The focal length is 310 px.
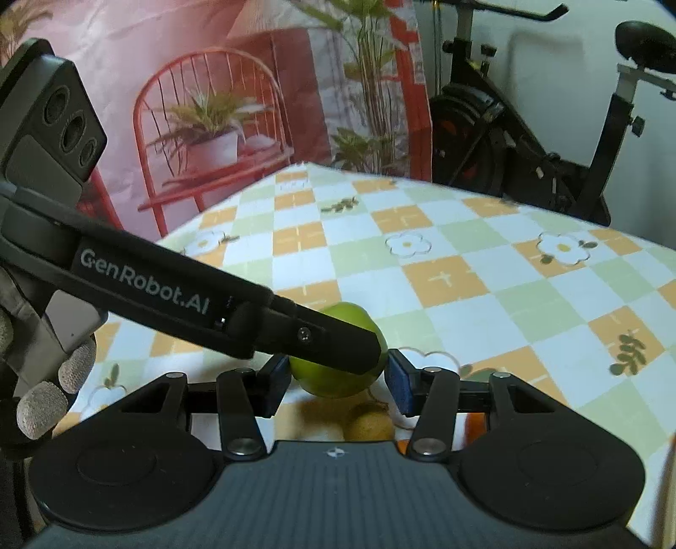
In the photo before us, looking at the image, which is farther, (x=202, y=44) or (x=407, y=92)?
(x=407, y=92)

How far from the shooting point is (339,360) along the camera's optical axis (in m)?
0.10

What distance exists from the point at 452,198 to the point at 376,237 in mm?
116

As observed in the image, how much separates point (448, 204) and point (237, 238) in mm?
229

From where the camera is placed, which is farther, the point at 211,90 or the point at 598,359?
the point at 211,90

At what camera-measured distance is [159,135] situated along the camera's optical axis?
631 millimetres

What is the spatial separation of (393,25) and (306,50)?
29.7 cm

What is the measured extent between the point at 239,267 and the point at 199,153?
1.877 ft

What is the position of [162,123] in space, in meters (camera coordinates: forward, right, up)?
(0.619, -0.404, 0.372)

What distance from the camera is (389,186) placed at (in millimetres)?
381

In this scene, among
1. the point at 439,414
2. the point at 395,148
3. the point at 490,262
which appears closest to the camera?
the point at 439,414

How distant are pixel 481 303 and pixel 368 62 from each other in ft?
2.77

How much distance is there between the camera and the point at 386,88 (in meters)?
0.81

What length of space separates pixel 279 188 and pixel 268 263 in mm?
199

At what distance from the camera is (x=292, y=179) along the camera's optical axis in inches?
18.18

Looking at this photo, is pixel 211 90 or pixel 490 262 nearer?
pixel 490 262

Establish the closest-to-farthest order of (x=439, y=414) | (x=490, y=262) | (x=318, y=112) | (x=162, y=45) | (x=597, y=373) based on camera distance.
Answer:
1. (x=439, y=414)
2. (x=597, y=373)
3. (x=490, y=262)
4. (x=162, y=45)
5. (x=318, y=112)

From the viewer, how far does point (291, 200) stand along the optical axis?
0.39m

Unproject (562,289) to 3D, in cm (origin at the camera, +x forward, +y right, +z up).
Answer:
(18.7, 16.9, -0.8)

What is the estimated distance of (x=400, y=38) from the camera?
0.74 m

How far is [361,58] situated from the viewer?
0.74m

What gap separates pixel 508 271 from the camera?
0.21 meters

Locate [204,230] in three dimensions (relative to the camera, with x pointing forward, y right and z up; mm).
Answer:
(371, -158, 60)
